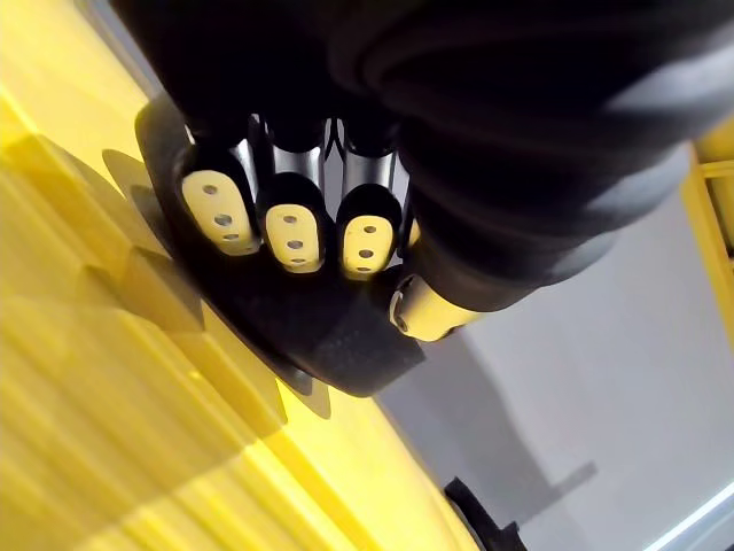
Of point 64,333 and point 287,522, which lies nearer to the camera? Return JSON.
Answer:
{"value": "point 64,333"}
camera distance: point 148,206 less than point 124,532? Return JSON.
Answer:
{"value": false}
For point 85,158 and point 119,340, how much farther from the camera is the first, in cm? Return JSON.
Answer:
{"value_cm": 4.3}
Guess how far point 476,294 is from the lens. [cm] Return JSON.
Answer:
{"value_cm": 8.4}
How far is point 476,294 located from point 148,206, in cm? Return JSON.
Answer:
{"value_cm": 17.0}
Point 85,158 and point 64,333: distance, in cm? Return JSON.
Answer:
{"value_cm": 8.9}
